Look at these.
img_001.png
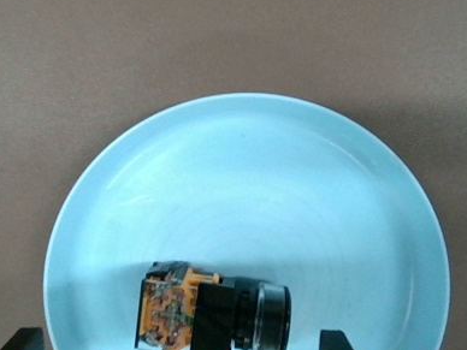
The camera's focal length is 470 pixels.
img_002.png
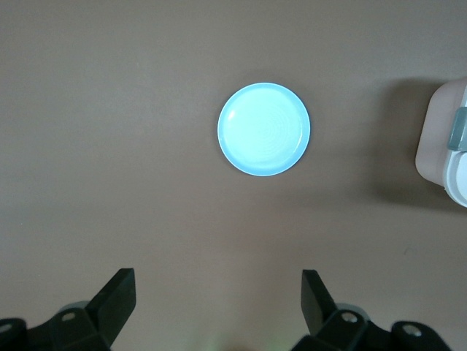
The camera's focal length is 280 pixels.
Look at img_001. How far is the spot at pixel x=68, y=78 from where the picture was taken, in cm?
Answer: 21.8
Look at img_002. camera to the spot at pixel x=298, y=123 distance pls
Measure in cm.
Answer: 57.2
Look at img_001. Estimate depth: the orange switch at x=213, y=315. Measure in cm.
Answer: 20.1
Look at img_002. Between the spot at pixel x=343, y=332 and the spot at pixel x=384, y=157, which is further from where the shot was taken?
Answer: spot at pixel x=384, y=157
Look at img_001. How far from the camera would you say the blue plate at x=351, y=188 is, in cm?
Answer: 22.0
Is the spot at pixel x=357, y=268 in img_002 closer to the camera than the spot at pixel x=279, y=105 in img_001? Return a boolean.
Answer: false
